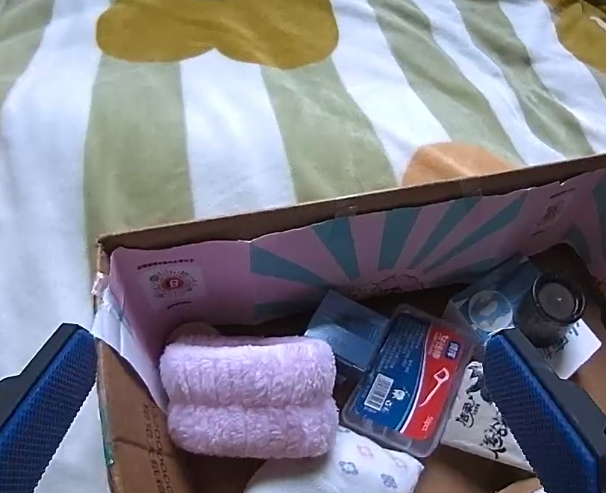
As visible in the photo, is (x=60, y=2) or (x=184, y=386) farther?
(x=60, y=2)

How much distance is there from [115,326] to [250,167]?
0.540 ft

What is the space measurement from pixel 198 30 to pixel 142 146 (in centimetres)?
17.0

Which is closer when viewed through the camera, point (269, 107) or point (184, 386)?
point (184, 386)

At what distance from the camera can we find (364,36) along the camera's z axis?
1.388 feet

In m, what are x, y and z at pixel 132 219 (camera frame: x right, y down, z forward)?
(-0.104, -0.015, 0.268)

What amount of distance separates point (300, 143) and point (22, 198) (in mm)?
194

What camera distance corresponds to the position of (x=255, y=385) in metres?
0.186

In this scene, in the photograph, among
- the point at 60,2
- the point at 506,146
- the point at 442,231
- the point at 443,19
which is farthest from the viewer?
the point at 443,19

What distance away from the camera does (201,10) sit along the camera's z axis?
408 millimetres

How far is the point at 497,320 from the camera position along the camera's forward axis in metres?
0.252

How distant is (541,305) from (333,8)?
363 millimetres

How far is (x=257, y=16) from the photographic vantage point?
0.413 meters

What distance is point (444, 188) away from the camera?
0.700ft

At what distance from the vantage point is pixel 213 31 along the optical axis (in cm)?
39.3

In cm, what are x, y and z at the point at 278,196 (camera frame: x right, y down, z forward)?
(-1.6, -3.3, 29.7)

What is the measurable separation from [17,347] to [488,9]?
622 mm

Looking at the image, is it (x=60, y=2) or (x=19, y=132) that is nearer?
(x=19, y=132)

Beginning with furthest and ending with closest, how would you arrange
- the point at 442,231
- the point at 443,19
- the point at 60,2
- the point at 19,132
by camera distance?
the point at 443,19
the point at 60,2
the point at 19,132
the point at 442,231

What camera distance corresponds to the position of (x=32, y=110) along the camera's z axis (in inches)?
11.05

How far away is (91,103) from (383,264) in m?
0.235

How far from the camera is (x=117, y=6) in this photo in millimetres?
405

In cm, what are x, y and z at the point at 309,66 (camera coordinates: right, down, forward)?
(0.6, -16.0, 38.9)
